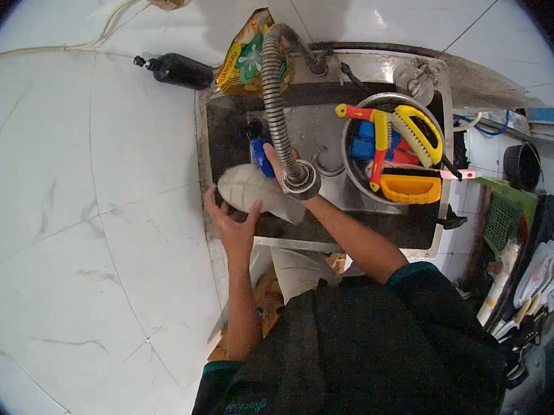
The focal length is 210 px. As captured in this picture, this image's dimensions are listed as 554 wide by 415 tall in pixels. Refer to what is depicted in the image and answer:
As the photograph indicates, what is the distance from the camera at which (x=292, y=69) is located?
371mm

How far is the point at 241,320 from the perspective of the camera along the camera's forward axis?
370mm

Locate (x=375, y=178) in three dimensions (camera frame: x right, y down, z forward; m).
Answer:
(0.183, -0.054, 0.363)

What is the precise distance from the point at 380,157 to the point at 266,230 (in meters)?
0.427

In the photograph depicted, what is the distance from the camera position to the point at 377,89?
0.352 m

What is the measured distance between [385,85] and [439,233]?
13.56 inches

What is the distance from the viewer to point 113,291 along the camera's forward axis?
0.969 feet

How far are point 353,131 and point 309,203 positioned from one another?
16.6 centimetres

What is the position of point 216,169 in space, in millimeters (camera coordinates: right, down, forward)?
(-155, -99, 529)

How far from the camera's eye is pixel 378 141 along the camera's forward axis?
348 mm

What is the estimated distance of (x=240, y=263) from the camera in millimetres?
395

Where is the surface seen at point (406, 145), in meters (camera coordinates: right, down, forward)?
(0.251, -0.121, 0.345)

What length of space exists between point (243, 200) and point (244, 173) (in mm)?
54

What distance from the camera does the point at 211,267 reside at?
0.612 metres

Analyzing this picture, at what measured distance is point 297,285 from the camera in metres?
0.539

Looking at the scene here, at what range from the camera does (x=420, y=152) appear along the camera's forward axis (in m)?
0.289
